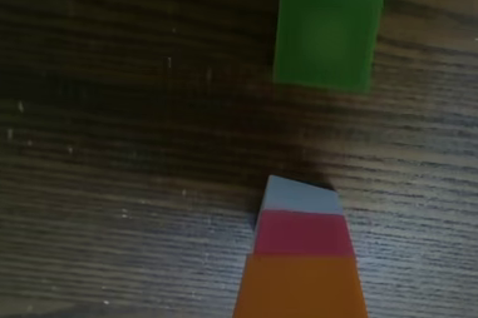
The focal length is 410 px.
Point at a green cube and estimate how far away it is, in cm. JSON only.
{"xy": [329, 19], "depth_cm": 10.1}
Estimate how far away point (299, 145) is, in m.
0.142
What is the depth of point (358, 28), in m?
0.101
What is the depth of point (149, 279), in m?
0.162
